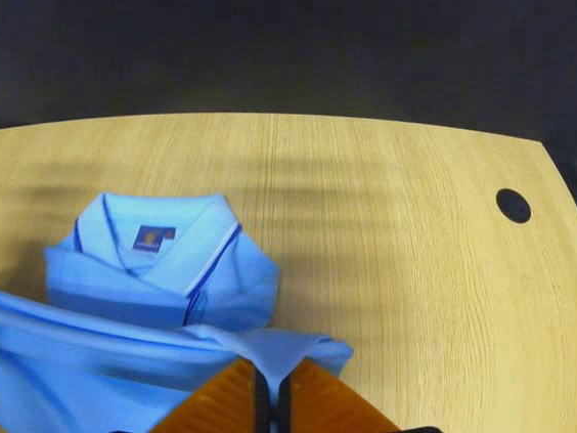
Along the camera's viewing axis, how much farther is the spot at pixel 248,91 than the collar at 209,241? Tell me briefly. Answer: The gap is 9.8 cm.
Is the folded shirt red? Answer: No, the folded shirt is light blue.
What depth would a depth sensor at the camera report for the spot at pixel 310,217? Tell me briefly. Answer: Approximately 32.6 cm.
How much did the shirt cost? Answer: The photo can't show what the shirt cost, so I can't tell.
Report the depth value at the spot at pixel 168,167. Tell me briefly. Answer: The depth is 36.3 cm.
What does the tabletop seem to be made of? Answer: It seems to be made of light wood or a wood-grain laminate.
